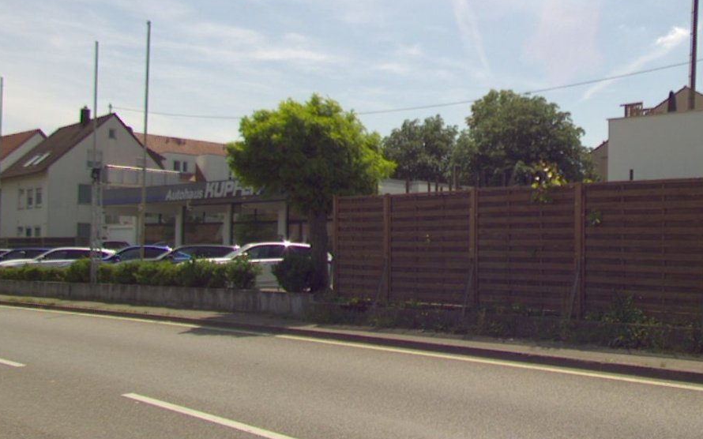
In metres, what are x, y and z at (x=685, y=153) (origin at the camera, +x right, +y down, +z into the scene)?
(9.28, -1.79, 20.97)

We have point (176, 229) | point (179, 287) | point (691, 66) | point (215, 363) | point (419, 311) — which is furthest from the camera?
point (176, 229)

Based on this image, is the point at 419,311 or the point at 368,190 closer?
the point at 419,311

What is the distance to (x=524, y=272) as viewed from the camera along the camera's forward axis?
1119 centimetres

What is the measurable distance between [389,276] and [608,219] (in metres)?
4.19

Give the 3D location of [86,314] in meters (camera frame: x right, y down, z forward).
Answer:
(-5.95, 2.11, 18.82)

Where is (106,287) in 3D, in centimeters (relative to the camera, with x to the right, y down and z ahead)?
(-634, 173, 2165)

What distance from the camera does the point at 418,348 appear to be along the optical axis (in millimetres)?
10643

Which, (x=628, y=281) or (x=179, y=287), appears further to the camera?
(x=179, y=287)

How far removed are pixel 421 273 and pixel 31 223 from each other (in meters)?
55.4

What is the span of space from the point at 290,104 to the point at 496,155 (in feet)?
123

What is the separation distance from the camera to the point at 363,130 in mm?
16935

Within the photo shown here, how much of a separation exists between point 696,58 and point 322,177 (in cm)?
1895

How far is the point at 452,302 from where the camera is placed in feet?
40.0

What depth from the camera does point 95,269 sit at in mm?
22242

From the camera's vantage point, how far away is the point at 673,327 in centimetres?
936

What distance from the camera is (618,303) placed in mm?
10004

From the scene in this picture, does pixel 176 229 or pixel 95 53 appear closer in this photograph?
pixel 95 53

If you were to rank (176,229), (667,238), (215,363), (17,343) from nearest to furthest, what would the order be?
(667,238)
(215,363)
(17,343)
(176,229)

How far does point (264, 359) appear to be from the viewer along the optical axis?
34.1ft

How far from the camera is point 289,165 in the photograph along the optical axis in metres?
15.6

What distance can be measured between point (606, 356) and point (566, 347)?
874 millimetres

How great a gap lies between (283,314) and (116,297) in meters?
7.03
